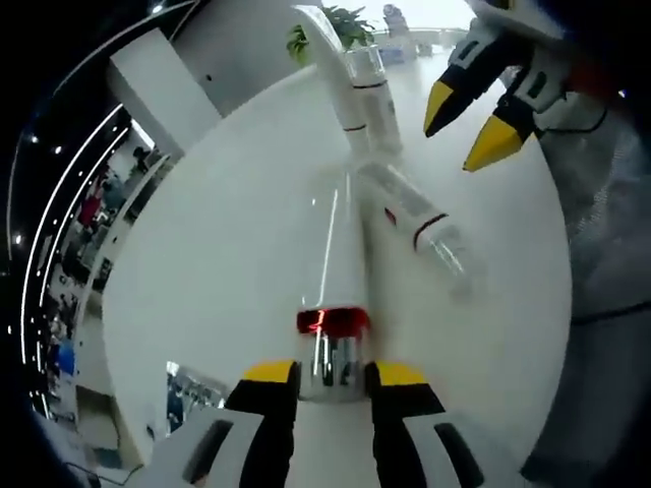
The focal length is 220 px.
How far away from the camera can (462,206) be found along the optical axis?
0.501 feet

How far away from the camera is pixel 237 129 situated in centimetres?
51.6

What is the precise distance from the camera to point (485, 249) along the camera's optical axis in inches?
5.14

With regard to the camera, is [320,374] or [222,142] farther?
[222,142]

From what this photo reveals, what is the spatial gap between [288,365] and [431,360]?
0.277 feet

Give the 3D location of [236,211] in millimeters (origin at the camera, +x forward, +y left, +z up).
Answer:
(258, 132, 70)

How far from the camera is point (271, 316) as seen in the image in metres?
0.166

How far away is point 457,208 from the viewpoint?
154 mm

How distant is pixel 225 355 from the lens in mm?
164

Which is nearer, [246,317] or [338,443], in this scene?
[338,443]

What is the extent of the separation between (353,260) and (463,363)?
9.5 cm

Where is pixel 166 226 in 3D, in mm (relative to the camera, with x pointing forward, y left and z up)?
(365, 379, 85)

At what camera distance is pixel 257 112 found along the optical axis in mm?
548

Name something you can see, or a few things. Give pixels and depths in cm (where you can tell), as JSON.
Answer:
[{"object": "white bottle", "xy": [374, 102], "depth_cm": 15.8}, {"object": "tall white squeeze tube", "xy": [323, 46]}, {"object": "clear bottle", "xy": [417, 219]}, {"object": "round white table", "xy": [214, 254], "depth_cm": 23.4}]

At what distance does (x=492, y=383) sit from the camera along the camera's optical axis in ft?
0.297

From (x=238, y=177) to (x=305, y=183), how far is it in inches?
6.26

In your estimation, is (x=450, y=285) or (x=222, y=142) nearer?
(x=450, y=285)

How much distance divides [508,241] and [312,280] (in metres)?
0.148
